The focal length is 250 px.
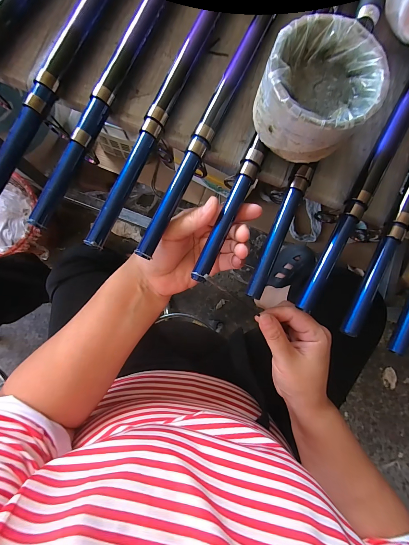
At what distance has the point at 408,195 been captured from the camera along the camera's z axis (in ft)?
0.737

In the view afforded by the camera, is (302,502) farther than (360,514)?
No

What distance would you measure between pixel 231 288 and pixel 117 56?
856 millimetres

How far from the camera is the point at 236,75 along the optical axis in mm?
222

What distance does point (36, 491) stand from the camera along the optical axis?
16.4 centimetres

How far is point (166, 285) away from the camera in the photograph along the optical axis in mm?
250

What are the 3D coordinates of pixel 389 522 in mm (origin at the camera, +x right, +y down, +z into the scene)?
(187, 253, 255)

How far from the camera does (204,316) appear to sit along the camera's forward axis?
99.8 centimetres

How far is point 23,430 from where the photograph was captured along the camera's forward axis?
224mm

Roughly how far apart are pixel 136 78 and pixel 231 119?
3.68 inches

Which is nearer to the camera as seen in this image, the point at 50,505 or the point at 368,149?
the point at 50,505

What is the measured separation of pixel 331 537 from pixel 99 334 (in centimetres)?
23.9

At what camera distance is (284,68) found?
169 mm

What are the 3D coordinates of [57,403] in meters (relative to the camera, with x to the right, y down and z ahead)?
(-0.145, 0.129, 0.250)

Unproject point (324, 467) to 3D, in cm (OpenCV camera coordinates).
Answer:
(12.6, 20.5, 26.5)

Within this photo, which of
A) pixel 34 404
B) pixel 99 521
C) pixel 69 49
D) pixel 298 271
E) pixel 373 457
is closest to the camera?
pixel 99 521

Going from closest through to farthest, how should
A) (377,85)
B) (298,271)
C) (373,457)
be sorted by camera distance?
(377,85), (298,271), (373,457)

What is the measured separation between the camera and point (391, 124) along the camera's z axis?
0.755 ft

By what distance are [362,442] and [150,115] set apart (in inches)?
51.10

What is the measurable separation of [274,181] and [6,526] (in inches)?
12.02

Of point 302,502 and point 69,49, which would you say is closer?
point 302,502

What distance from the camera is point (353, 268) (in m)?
1.029

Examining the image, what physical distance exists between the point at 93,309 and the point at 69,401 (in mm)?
95
